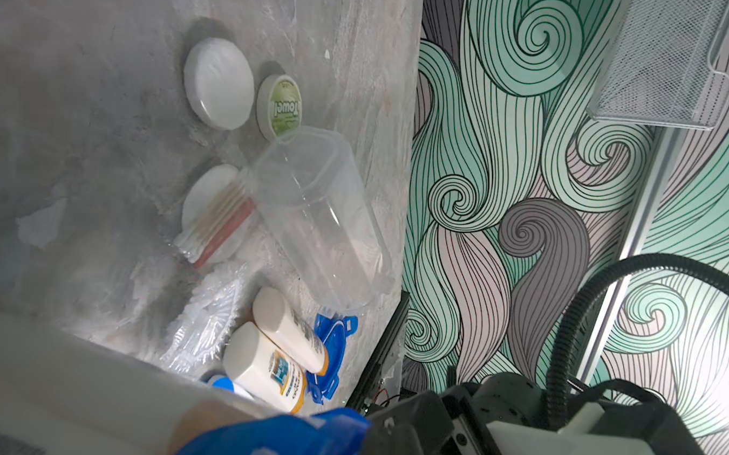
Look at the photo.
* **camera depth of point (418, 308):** 869 mm
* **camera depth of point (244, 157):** 253 mm
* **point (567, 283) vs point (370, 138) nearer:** point (370, 138)
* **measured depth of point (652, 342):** 688 mm
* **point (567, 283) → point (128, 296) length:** 751 mm
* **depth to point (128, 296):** 192 mm
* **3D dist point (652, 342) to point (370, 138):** 691 mm
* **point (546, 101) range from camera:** 616 mm
